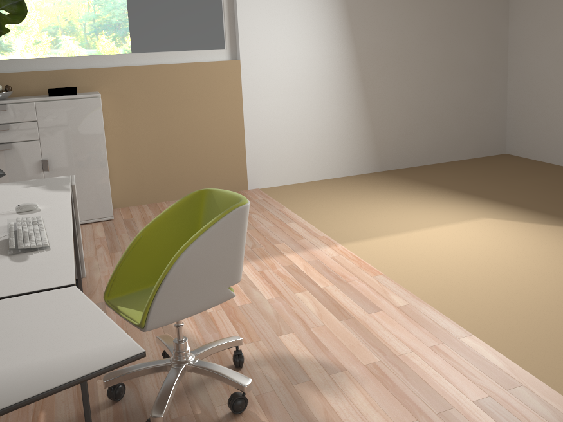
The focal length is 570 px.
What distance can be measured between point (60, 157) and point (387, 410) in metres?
3.49

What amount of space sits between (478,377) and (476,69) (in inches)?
187

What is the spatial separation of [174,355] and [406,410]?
0.95 meters

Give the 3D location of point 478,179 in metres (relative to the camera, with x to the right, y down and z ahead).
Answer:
(2.00, -0.32, 5.71)

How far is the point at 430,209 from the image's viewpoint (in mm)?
4807

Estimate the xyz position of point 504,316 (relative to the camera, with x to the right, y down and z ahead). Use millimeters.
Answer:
(1142, 538, 2963)

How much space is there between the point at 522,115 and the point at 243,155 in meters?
3.34

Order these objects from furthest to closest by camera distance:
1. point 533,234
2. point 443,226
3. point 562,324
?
1. point 443,226
2. point 533,234
3. point 562,324

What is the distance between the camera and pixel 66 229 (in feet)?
8.03

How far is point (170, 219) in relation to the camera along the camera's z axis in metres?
2.46

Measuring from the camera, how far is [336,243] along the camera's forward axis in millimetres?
4127

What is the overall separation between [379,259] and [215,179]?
2.32 meters

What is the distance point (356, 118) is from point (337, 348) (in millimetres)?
3655

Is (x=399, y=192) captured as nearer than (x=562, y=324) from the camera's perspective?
No

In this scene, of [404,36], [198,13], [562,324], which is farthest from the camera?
[404,36]

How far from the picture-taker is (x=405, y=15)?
588cm

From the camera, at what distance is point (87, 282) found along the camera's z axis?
370 cm

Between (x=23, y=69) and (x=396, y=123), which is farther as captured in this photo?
(x=396, y=123)

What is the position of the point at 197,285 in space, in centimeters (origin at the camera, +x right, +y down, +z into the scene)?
(-32, 28, 222)

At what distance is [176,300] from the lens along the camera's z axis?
217cm

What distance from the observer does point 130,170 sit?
5292 millimetres

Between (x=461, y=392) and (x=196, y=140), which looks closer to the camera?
(x=461, y=392)

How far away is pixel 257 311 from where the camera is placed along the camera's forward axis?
317 cm
